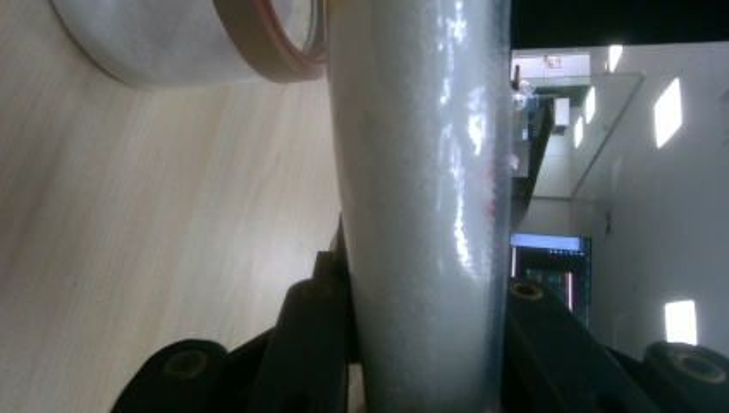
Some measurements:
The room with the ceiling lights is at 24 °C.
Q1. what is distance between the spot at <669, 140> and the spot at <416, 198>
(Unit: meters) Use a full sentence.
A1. The straight-line distance between the spot at <669, 140> and the spot at <416, 198> is 3.99 m.

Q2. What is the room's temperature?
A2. 24 °C

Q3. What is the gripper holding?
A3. A clear cylinder with whitish contents

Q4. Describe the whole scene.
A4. A black gripper holds a clear cylinder filled with something whitish, in front of a light wood-grain surface. Another whitish container with a brownish-pink rim is at the top left. The view is turned sideways, with a lit screen and bright ceiling lights in the room on the right.

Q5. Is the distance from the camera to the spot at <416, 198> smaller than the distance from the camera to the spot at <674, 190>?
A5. Yes

